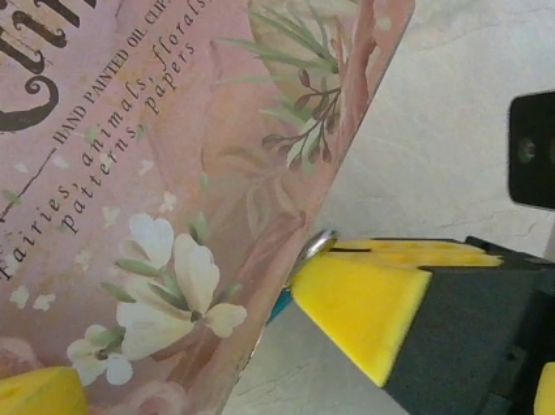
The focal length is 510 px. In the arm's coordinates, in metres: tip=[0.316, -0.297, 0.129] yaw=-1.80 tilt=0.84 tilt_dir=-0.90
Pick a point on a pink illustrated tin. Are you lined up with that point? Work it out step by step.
Pink illustrated tin: at (92, 144)
Going straight down, the gripper lands at: (242, 374)
Offset right in the image ~ -0.035 m
Offset up in the image ~ 0.047 m
Image right, in the arm's axes = (cos(yaw), sin(yaw)) = (cos(-1.80), sin(-1.80)) = (-0.227, -0.974)
Image up, in the arm's axes = (-sin(yaw), cos(yaw)) = (0.974, -0.227)
Move = offset right * image right + offset up * image up = -0.035 * (-0.227, -0.974) + 0.047 * (0.974, -0.227) = (0.054, 0.023) m
Target = tip + move = (0.316, -0.297) + (0.054, 0.023) = (0.370, -0.274) m
Distance to move = sqrt(0.054**2 + 0.023**2) = 0.059 m
Lined up (within 0.02 m)? 0.059 >= 0.02, so no
